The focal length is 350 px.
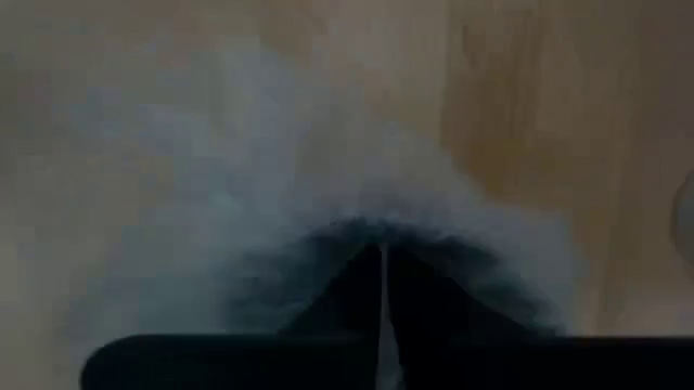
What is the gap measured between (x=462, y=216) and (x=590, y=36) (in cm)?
10.0

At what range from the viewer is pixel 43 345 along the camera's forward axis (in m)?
0.19

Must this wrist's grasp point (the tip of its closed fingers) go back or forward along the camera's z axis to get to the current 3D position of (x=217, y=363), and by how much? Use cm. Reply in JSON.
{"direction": "back", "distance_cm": 7.6}

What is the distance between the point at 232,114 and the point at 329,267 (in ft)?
0.29

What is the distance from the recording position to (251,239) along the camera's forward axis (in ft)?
0.59

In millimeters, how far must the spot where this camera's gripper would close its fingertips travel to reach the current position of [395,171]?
71

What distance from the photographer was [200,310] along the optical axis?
18.8 cm

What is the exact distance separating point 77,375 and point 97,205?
101 mm

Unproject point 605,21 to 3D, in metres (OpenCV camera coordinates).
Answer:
(0.117, -0.080, 0.158)

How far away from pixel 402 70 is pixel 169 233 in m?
0.14

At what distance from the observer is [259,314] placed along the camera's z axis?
187 millimetres

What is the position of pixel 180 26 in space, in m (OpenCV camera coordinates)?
(-0.078, -0.080, 0.163)

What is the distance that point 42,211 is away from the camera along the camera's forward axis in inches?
7.12

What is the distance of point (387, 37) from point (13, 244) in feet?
0.72

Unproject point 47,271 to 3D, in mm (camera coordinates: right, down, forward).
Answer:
(-161, 40, 186)

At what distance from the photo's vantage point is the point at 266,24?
16.2cm

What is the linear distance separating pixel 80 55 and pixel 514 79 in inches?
8.12

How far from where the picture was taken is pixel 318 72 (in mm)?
165

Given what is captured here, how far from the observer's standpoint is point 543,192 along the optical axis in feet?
0.56

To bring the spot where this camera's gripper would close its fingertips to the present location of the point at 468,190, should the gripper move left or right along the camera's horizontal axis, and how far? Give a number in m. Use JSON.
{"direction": "right", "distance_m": 0.049}

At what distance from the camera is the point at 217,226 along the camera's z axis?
0.18m

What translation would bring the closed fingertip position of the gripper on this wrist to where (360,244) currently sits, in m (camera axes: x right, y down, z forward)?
(-0.004, 0.006, 0.070)
